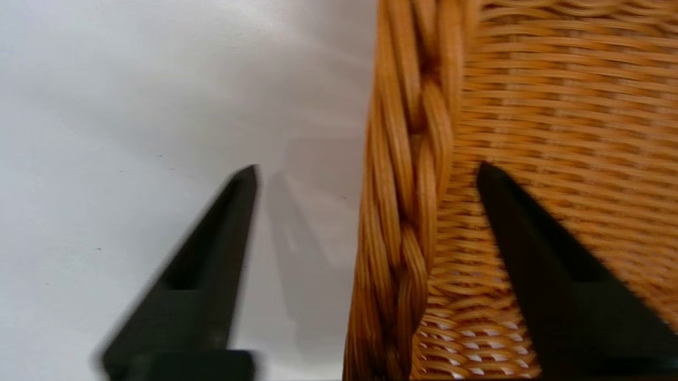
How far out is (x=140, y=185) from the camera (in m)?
0.131

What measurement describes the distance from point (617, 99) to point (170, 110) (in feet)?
0.611

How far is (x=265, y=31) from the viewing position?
124 millimetres

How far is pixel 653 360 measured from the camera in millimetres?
61

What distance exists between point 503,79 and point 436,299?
100 millimetres

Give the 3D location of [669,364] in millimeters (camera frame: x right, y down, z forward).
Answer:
(57, 30, 61)

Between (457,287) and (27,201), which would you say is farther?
(457,287)

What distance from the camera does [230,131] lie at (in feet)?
0.432

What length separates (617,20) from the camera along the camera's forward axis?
14.7cm

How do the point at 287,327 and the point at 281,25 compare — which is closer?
the point at 281,25

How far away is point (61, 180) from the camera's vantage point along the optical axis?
0.409 feet

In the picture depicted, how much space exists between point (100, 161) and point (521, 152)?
0.159 metres

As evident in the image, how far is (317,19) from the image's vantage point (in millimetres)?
126

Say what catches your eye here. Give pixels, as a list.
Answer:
- basket (569,96)

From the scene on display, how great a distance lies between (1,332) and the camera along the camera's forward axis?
137 millimetres

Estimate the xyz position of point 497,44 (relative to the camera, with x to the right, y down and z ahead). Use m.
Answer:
(0.063, -0.058, 0.142)

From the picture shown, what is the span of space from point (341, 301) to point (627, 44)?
16.8cm

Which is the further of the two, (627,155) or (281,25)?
(627,155)
